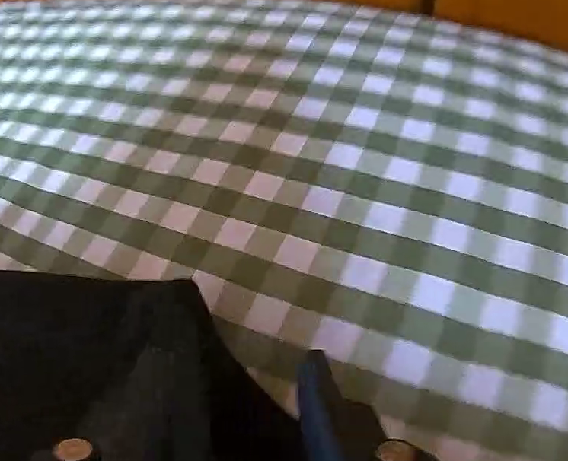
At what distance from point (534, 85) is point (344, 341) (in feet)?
0.65

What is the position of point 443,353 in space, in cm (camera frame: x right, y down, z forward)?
(6.0, 4.5, 16.4)

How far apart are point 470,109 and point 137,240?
0.19 meters

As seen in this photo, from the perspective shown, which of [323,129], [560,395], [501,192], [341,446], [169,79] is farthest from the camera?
[169,79]

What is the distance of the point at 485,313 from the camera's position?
0.561ft

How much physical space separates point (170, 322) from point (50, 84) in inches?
9.76

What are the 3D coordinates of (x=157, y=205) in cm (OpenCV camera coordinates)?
(-6.1, -1.3, 22.3)

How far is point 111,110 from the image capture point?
10.71 inches

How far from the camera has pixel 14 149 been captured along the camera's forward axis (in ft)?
0.87

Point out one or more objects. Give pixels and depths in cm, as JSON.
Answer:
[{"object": "checked bed cover", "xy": [387, 178], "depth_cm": 21.5}, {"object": "pants", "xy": [7, 352], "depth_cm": 14.9}]

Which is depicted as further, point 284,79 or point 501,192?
point 284,79

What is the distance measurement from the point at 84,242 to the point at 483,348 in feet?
0.61

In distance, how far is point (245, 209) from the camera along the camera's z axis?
0.21 meters

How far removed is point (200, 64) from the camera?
0.942 feet

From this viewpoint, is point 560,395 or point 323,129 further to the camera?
point 323,129

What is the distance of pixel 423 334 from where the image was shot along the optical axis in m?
0.17

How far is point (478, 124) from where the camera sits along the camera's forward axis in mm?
230

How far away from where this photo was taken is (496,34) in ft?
0.93
